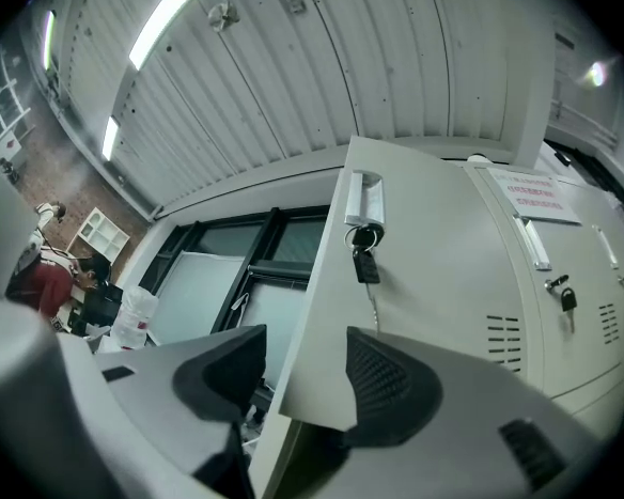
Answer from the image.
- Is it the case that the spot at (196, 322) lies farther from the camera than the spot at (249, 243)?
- no
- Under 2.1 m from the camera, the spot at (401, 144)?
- yes
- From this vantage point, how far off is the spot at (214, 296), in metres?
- 1.36 m
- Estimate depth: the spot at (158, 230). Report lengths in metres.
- 2.43 m
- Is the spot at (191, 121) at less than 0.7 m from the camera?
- no
